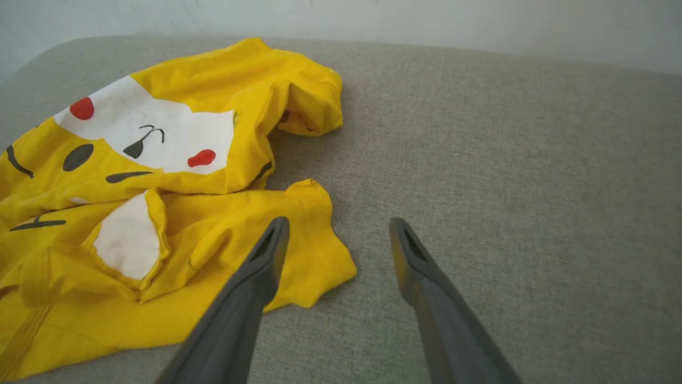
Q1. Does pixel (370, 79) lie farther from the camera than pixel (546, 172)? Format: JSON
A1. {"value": true}

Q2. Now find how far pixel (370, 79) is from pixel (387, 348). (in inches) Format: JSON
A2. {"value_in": 9.4}

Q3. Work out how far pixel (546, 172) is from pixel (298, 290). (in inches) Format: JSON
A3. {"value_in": 7.8}

